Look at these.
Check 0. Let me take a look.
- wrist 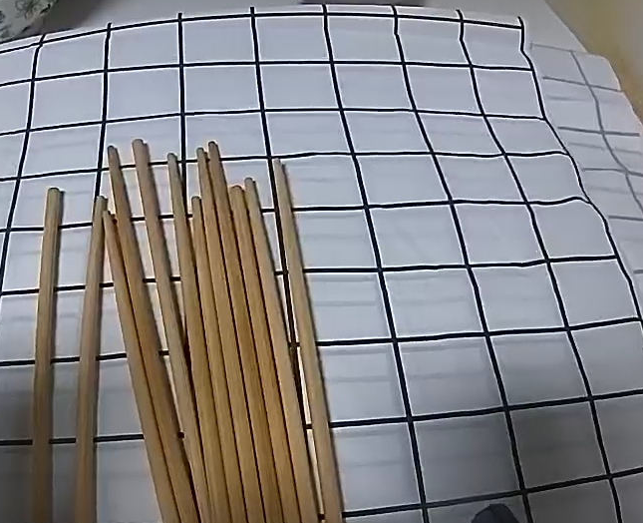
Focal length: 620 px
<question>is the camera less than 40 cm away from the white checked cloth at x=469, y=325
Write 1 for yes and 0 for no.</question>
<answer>1</answer>
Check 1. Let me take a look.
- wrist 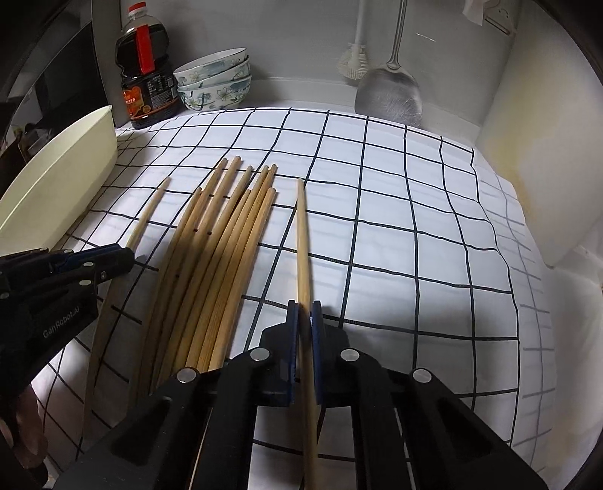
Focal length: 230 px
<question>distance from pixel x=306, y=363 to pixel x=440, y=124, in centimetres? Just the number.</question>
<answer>42.2</answer>
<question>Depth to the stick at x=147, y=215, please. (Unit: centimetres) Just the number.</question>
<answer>17.0</answer>
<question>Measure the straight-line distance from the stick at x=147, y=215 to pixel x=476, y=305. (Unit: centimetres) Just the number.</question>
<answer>27.3</answer>
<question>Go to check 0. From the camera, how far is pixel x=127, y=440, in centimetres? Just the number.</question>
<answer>23.9</answer>
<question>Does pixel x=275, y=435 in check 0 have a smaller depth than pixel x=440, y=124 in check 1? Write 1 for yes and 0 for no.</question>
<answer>1</answer>
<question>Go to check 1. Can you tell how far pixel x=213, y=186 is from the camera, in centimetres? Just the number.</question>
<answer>18.9</answer>
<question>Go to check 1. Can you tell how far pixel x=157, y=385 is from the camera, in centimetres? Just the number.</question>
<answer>9.5</answer>
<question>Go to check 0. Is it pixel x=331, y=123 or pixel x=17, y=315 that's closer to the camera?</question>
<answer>pixel x=17, y=315</answer>
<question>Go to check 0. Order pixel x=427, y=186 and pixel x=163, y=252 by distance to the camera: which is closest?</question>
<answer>pixel x=163, y=252</answer>
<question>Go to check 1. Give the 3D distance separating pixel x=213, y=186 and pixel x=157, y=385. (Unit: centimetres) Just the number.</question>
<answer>16.3</answer>
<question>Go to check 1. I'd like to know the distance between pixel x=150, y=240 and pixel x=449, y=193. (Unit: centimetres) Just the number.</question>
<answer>28.3</answer>
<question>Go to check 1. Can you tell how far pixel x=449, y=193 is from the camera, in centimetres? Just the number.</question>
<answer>20.1</answer>
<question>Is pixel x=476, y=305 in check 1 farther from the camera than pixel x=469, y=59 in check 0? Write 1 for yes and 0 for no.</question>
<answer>0</answer>
